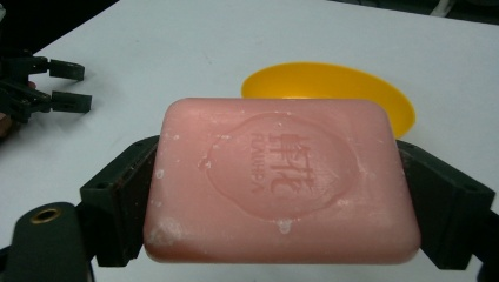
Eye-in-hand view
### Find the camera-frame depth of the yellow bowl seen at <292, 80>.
Estimated at 0.223 meters.

